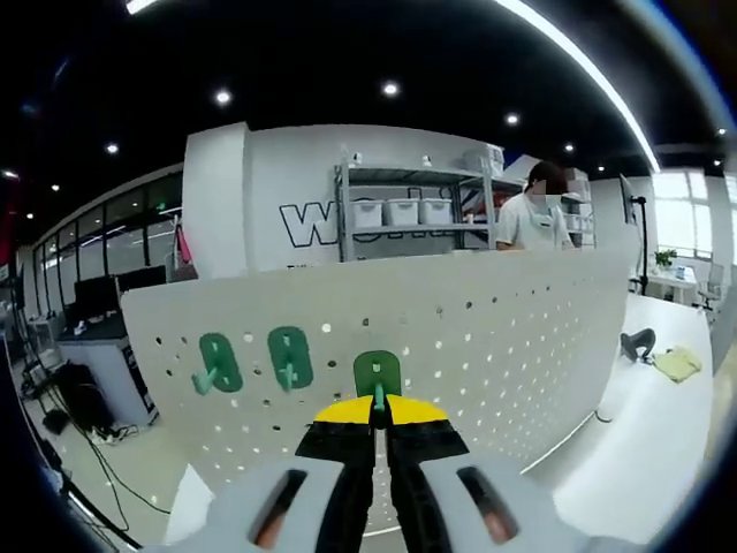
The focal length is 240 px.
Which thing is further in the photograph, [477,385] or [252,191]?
[252,191]

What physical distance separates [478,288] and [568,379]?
0.792 feet

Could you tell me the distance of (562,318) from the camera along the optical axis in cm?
20.9

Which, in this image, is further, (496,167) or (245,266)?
(496,167)

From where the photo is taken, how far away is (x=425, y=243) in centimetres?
278.2

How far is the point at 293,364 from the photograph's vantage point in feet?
0.48

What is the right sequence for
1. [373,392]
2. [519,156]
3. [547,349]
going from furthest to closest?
[519,156], [547,349], [373,392]

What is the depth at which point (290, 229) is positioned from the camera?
7.845 feet

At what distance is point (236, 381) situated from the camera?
0.14 meters

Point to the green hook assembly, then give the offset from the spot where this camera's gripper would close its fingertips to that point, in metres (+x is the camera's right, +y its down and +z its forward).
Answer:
(375,378), offset (0.003, 0.001, 0.000)

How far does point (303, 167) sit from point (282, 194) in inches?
14.38

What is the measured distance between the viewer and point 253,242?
2.30m

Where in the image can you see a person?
(537,217)

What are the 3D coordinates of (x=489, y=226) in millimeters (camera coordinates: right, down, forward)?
(1197, -579, 2278)

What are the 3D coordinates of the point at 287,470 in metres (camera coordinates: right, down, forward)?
(-0.024, 0.051, 0.048)

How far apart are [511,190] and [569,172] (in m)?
2.13

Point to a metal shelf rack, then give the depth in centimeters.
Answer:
(403, 228), 207.3 centimeters

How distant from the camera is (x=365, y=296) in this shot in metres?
0.15

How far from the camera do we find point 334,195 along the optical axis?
2460mm

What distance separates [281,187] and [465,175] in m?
1.95

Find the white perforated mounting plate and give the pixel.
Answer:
[484, 346]
